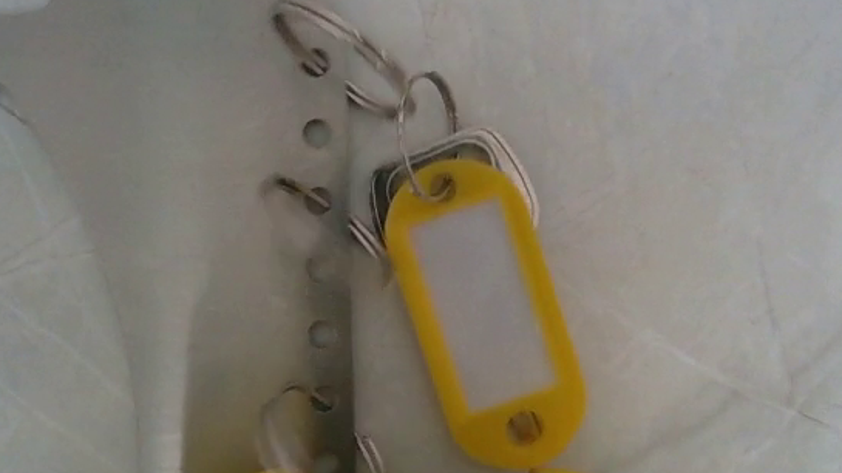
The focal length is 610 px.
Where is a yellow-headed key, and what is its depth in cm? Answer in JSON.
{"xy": [465, 251], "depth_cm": 9.3}
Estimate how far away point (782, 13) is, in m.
0.096
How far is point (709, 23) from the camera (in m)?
0.096
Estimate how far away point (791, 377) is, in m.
0.101
